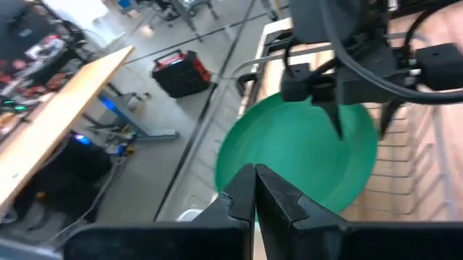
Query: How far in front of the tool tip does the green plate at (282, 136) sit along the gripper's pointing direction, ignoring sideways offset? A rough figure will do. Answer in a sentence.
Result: Along the tool axis, the green plate at (282, 136) sits beyond the tool tip by 29 cm.
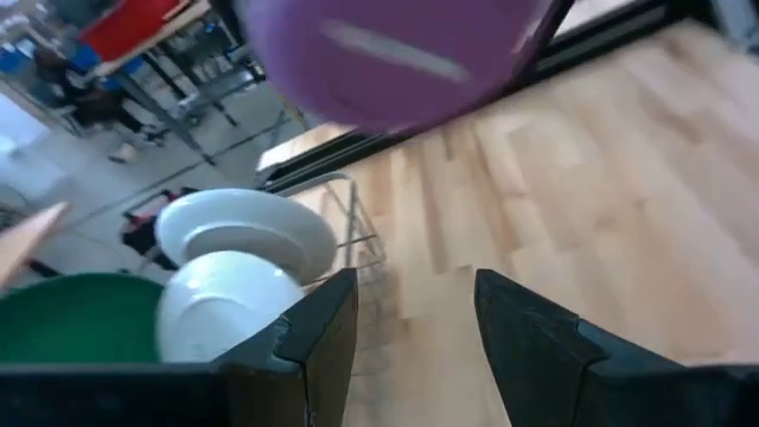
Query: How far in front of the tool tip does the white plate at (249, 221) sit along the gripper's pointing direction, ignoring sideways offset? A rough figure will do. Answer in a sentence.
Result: Along the tool axis, the white plate at (249, 221) sits beyond the tool tip by 26 cm.
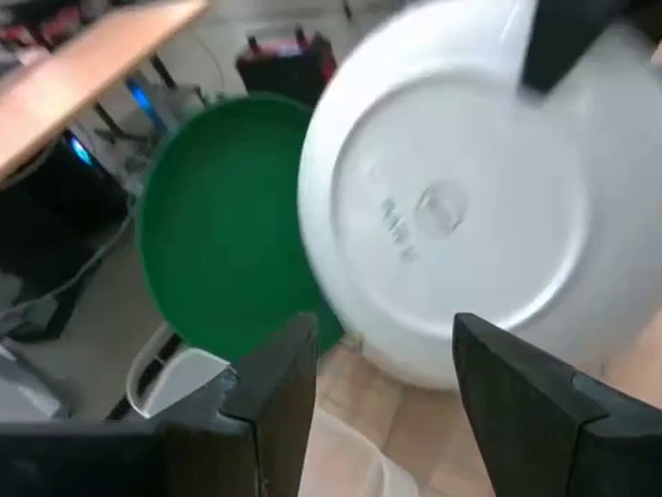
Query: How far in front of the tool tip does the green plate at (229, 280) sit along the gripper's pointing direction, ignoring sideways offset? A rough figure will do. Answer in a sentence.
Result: Along the tool axis, the green plate at (229, 280) sits beyond the tool tip by 27 cm.
